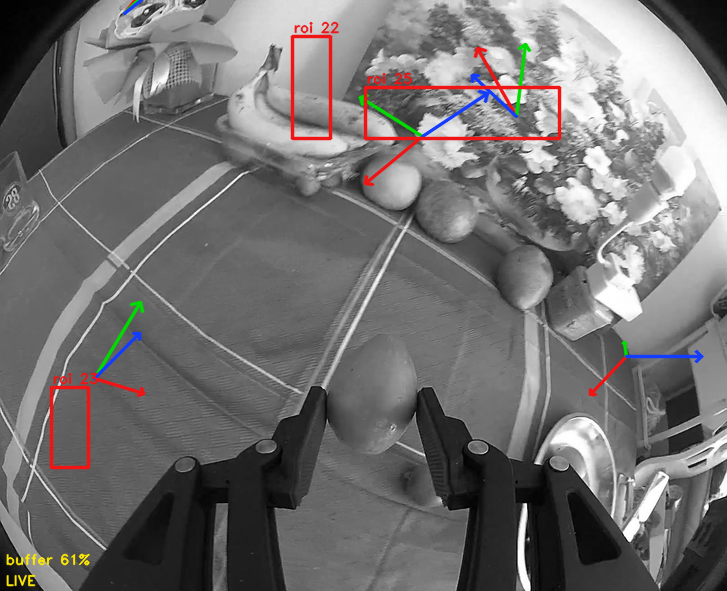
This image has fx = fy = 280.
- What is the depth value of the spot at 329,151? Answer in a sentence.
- The photo places the spot at 329,151 at a depth of 10.2 inches.
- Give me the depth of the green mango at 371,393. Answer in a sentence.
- Relative to the camera, the green mango at 371,393 sits at a depth of 4.0 inches.
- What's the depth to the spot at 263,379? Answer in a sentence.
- From the lens, the spot at 263,379 is about 7.6 inches away.
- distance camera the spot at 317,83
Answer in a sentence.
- The z-distance from the camera to the spot at 317,83 is 13.1 inches.
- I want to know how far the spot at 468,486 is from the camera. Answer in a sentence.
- Relative to the camera, the spot at 468,486 sits at a depth of 2.4 inches.
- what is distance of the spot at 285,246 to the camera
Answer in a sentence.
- The estimated depth of the spot at 285,246 from the camera is 9.9 inches.
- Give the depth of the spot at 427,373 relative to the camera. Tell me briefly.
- The spot at 427,373 sits 9.5 inches from the camera.
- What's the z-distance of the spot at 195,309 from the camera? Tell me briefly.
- The spot at 195,309 sits 7.7 inches from the camera.
